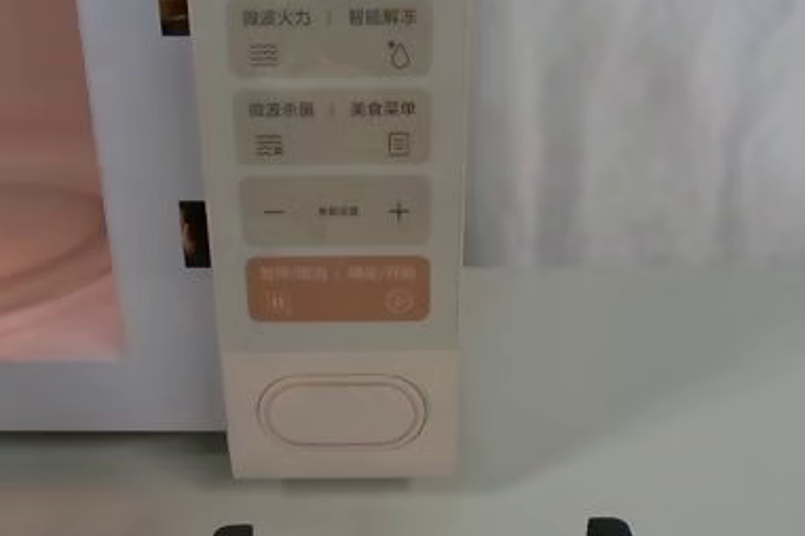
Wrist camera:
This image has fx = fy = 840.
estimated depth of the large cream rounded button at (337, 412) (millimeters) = 286
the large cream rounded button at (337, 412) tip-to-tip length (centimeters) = 5.8
